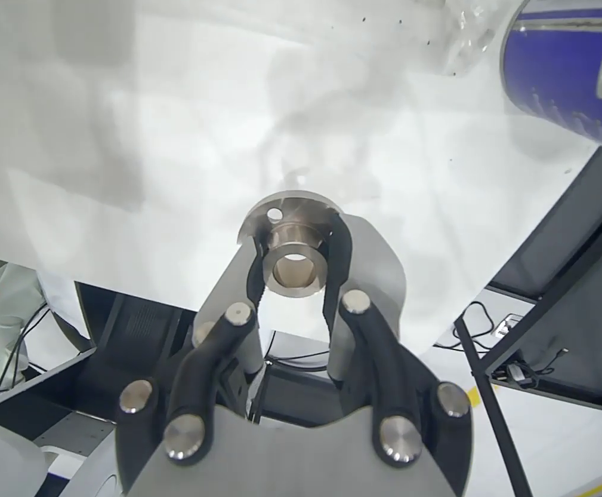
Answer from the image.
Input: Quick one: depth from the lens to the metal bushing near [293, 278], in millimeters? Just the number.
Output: 130
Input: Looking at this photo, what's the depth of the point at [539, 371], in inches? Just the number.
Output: 22.0
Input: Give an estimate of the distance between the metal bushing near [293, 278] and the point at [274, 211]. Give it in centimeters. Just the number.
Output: 3.1
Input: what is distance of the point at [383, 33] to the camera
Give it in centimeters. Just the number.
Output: 13.1
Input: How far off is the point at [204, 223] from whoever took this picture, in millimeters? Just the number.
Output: 214
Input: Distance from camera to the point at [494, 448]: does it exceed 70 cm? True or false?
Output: true
